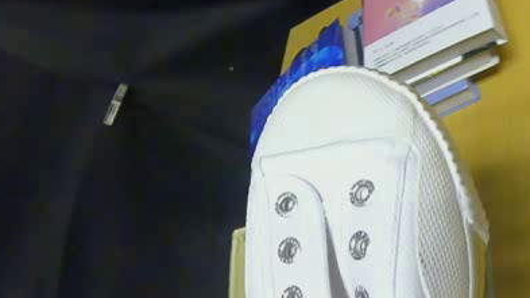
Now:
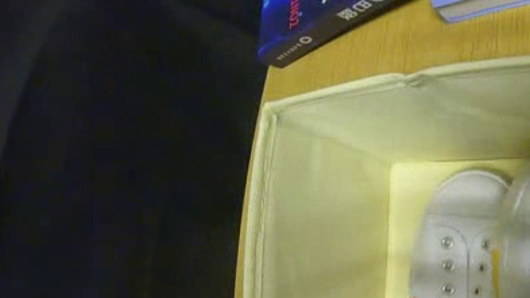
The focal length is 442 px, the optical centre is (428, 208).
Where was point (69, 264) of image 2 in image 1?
out of view
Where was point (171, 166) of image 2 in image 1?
[201, 264]
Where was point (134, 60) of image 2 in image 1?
[161, 177]
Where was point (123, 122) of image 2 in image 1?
[158, 228]
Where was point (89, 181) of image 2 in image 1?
[134, 276]
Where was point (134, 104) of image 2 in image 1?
[165, 214]
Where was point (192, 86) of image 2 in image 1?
[212, 197]
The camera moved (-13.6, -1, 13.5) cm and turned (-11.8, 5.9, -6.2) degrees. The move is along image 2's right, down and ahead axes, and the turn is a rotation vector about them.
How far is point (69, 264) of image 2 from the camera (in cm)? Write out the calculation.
Same point in image 1: out of view, so can't triangulate
Estimated depth ≈ 57.8 cm
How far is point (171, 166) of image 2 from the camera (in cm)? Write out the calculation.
Same point in image 1: (201, 264)
Lens distortion: too large to triangulate
Estimated depth ≈ 74.2 cm
